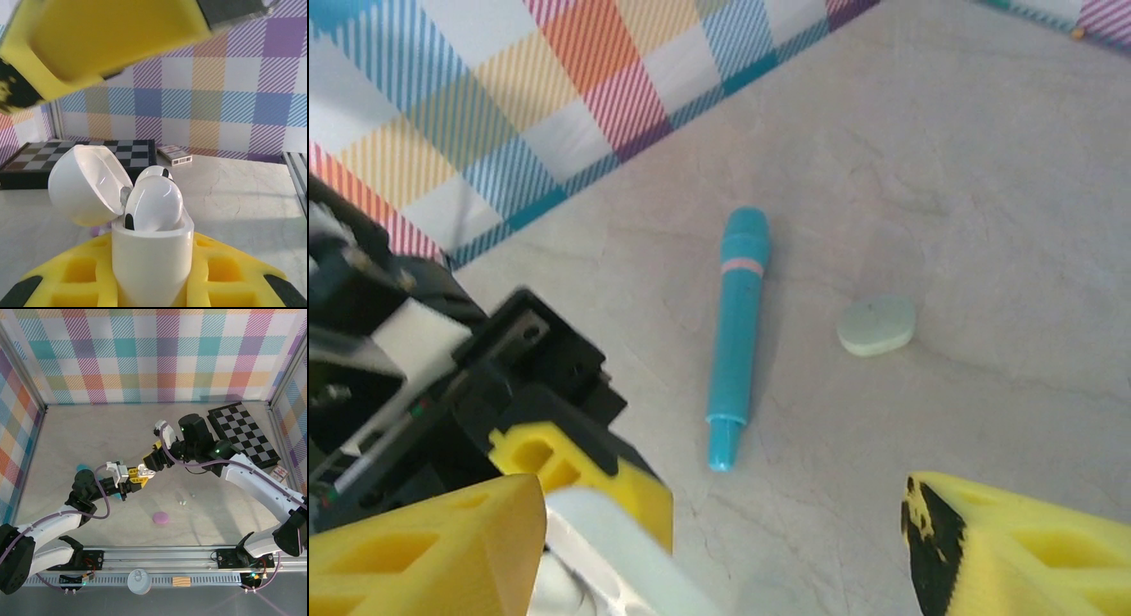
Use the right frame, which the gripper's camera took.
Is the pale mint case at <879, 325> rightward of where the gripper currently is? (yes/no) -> yes
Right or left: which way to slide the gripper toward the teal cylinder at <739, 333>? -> right
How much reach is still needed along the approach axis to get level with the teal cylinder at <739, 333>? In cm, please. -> 29.3 cm
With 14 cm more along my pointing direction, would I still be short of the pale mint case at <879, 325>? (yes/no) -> yes
